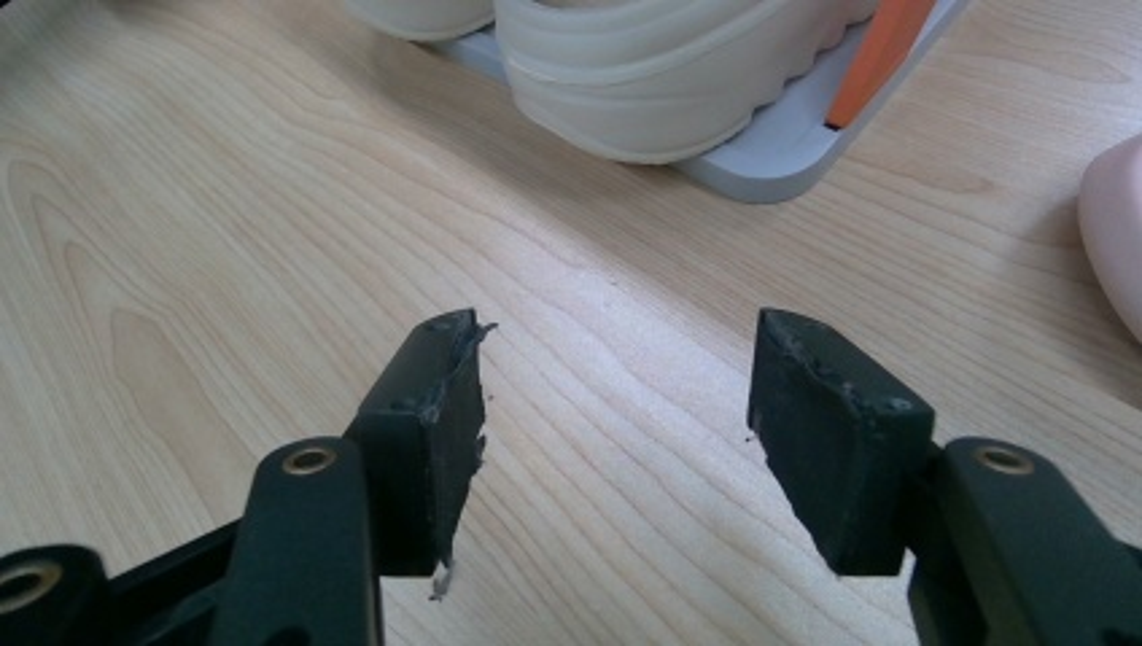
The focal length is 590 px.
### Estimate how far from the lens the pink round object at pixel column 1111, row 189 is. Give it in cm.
14.6 centimeters

